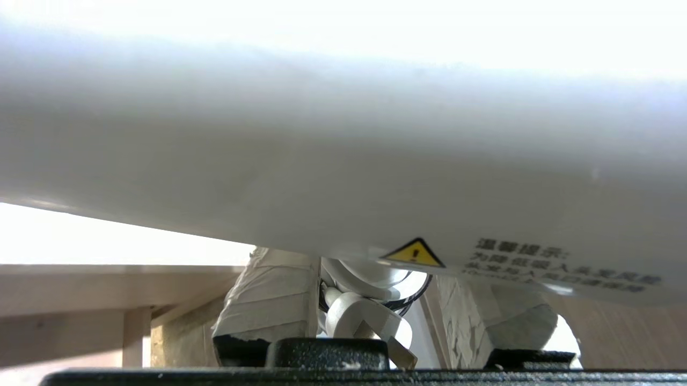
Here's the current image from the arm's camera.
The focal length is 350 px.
camera-to-surface at (95, 358) distance - 67.0 centimetres.
